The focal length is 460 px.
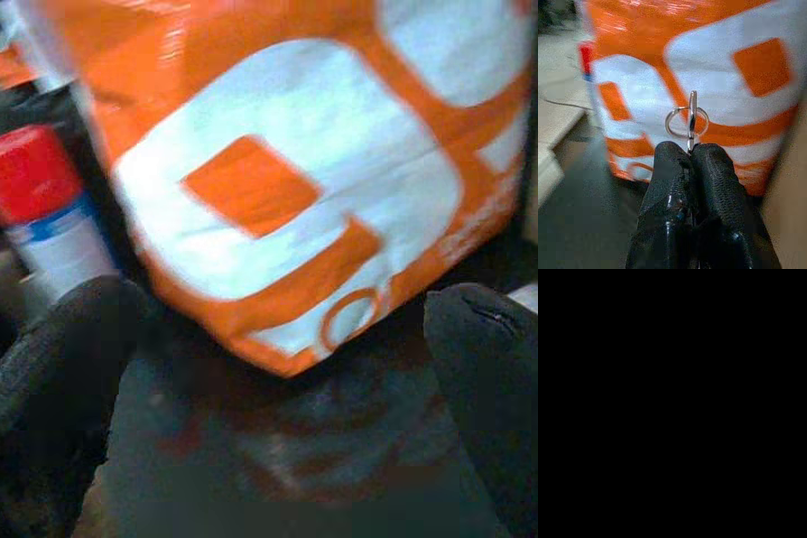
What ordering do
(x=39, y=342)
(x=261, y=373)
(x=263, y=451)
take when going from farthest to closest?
(x=261, y=373), (x=263, y=451), (x=39, y=342)

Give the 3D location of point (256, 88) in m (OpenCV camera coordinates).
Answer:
(-0.007, -0.093, 0.233)

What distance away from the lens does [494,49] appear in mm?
279

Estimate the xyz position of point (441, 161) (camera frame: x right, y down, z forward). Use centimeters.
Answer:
(11.2, -7.0, 29.9)

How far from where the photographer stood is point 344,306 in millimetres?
318

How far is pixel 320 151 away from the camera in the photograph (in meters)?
0.258

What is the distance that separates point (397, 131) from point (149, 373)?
0.912 feet

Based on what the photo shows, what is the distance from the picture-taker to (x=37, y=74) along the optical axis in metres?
0.247

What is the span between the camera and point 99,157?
345 millimetres

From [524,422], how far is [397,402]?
26.8 centimetres

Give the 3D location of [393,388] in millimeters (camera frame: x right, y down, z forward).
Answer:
(91, 87, 332)

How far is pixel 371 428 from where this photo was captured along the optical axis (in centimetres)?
31.3

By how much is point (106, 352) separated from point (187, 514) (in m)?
0.268

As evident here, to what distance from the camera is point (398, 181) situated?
28.9cm

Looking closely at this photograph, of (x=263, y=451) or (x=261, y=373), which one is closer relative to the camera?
(x=263, y=451)

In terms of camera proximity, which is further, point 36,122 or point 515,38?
point 36,122

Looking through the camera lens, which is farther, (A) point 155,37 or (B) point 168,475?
(B) point 168,475

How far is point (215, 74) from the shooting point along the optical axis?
22.6cm

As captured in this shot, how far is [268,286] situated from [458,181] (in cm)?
15.3

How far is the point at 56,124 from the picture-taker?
0.321 m

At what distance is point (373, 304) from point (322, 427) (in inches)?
3.78

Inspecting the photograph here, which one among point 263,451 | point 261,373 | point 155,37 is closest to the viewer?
point 155,37

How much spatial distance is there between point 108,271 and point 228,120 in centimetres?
19.0
